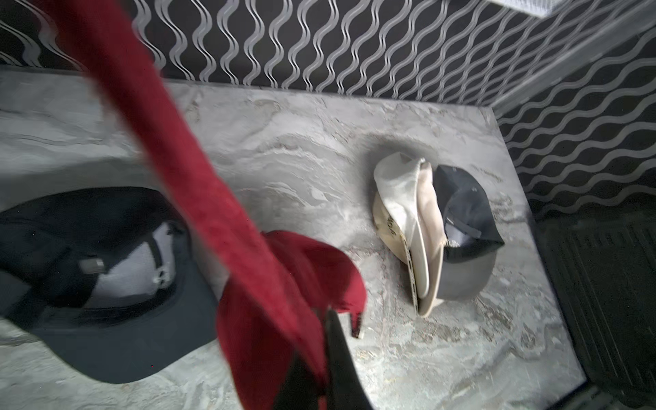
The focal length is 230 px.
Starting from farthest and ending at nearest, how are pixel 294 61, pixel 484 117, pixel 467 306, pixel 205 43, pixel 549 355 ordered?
1. pixel 484 117
2. pixel 549 355
3. pixel 467 306
4. pixel 294 61
5. pixel 205 43

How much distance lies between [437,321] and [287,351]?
0.461m

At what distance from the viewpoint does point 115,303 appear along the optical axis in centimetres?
30.1

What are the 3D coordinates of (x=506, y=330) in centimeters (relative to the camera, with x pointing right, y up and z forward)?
(40.6, -28.5, 50.7)

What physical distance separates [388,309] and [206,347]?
1.010ft

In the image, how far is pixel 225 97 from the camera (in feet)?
1.448

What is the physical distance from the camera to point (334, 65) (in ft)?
1.560

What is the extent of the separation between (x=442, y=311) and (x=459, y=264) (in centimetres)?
10.1

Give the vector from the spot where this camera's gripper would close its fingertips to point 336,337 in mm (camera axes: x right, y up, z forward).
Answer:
(4, 6, -20)

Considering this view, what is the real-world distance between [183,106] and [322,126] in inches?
10.30

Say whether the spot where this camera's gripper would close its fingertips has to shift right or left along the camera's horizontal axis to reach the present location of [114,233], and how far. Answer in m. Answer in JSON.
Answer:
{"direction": "left", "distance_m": 0.238}

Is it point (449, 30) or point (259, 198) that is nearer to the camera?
point (259, 198)

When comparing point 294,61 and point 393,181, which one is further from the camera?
point 294,61

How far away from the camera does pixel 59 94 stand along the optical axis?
354 millimetres

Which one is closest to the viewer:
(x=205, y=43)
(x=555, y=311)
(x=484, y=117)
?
(x=205, y=43)

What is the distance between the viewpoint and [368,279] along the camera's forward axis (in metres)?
0.435

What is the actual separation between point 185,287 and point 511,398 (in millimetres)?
646

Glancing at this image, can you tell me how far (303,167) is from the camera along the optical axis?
1.490 ft

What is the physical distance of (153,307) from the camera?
28.5 cm

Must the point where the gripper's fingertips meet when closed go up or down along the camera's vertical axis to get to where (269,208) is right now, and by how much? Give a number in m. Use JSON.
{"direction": "up", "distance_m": 0.027}

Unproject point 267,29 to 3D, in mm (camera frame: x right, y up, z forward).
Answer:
(-95, 263, 391)

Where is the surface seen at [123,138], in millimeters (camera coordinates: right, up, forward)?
(-318, 82, 364)

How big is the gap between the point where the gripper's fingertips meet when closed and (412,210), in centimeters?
31.1

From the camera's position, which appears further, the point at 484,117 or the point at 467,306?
the point at 484,117

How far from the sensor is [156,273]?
0.325m

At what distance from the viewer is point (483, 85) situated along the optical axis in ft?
2.148

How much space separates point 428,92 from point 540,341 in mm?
625
